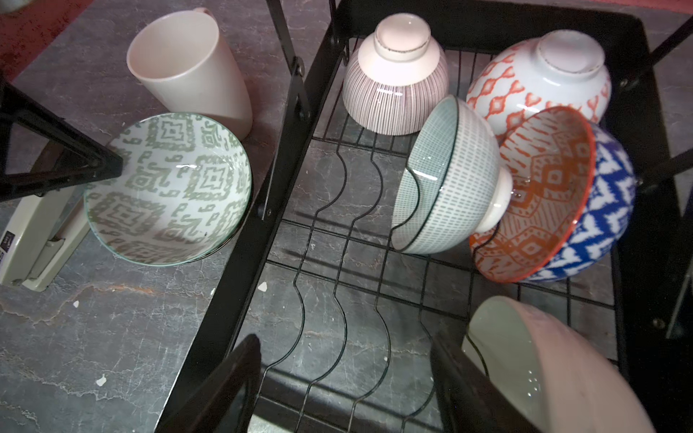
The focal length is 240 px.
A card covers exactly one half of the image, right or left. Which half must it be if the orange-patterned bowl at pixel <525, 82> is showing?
left

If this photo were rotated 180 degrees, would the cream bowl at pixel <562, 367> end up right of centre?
no

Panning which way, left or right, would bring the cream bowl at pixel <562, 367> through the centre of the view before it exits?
right

